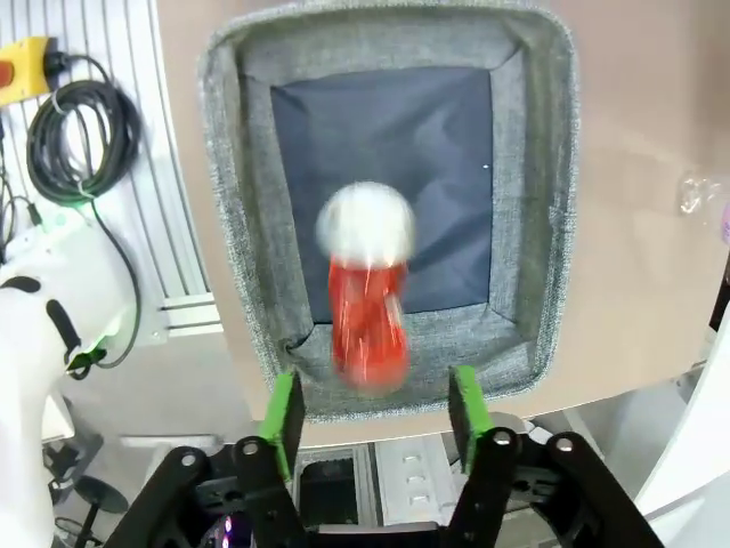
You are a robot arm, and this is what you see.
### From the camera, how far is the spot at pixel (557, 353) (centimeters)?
Close to 41.1cm.

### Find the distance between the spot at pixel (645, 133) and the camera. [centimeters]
It's 30.8cm away.

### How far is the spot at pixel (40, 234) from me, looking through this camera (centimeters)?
About 40.5cm from the camera.

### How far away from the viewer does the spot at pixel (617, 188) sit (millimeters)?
It's 332mm away.

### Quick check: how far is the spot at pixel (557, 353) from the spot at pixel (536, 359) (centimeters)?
They're about 12.0cm apart.

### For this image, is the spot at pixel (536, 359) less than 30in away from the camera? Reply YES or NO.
YES

